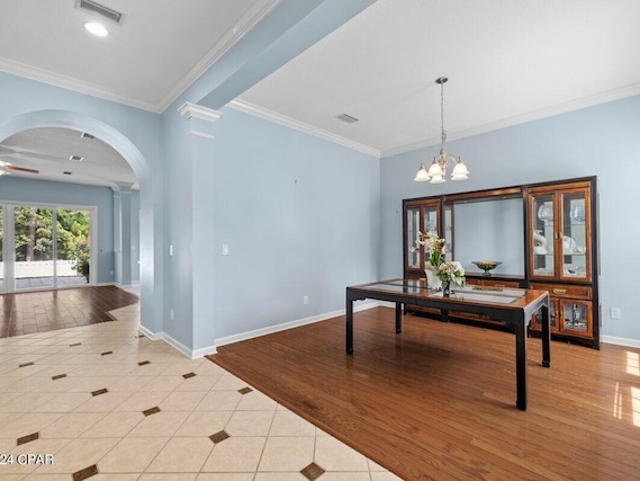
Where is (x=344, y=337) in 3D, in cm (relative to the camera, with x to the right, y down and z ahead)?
(33, 126, 402)

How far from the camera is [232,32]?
2555 mm

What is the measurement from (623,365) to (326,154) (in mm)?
4429

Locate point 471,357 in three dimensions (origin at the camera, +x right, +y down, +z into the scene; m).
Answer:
(1.62, 1.24, 3.23)

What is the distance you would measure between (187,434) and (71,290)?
857cm

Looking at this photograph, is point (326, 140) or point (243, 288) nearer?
point (243, 288)

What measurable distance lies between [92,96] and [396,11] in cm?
332

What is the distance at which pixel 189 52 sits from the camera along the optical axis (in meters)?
2.89

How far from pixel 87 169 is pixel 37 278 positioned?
366 cm

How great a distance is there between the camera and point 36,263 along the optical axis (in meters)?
8.34

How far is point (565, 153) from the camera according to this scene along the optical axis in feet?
12.8

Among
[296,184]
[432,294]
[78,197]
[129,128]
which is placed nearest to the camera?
[432,294]

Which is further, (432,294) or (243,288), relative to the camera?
(243,288)

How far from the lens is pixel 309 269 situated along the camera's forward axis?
15.7 ft

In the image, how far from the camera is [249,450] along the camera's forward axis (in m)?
1.90

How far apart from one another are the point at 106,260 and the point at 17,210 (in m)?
2.28

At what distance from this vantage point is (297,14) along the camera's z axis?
202cm

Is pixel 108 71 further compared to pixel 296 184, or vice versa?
pixel 296 184

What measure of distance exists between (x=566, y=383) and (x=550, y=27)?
297cm

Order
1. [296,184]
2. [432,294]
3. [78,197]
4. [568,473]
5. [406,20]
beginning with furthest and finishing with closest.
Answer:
[78,197] → [296,184] → [432,294] → [406,20] → [568,473]

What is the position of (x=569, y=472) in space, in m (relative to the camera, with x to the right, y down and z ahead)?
(1.34, 1.25, 1.62)

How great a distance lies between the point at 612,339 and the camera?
3562 millimetres

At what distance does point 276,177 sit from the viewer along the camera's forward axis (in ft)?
14.3
